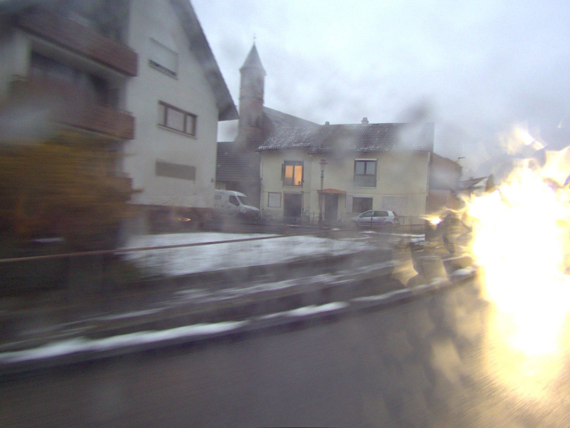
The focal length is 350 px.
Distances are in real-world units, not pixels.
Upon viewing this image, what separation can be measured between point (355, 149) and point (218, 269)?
2314 centimetres

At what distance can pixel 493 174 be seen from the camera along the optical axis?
1088 inches

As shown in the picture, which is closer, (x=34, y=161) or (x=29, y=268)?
(x=34, y=161)

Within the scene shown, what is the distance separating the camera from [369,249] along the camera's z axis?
30.2 feet

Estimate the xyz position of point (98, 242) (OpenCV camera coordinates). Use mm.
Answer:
(-2981, 445, 5756)

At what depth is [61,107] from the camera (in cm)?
547

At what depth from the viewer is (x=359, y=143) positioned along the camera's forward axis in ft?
93.0

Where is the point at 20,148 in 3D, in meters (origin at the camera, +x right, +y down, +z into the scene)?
(-3.54, -0.84, 4.86)

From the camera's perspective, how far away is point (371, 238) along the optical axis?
11.3m

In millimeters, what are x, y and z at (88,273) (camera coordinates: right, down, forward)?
(-3087, 893, 5652)

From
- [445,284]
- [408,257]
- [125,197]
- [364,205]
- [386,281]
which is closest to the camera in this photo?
[125,197]

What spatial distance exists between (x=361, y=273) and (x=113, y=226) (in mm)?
4517

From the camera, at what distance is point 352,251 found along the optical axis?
28.6 feet

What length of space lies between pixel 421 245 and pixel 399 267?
4.70 meters

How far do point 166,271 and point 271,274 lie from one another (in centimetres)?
195

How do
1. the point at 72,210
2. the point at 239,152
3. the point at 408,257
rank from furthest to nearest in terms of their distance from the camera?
the point at 239,152
the point at 408,257
the point at 72,210

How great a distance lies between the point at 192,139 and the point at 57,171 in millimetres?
15824

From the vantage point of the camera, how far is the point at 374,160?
2788 centimetres

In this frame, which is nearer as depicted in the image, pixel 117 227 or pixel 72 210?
pixel 72 210

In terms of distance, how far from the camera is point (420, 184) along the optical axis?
26.8 metres

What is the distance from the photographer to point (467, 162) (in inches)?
1277

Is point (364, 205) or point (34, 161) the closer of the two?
point (34, 161)

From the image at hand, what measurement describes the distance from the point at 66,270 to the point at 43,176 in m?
1.44
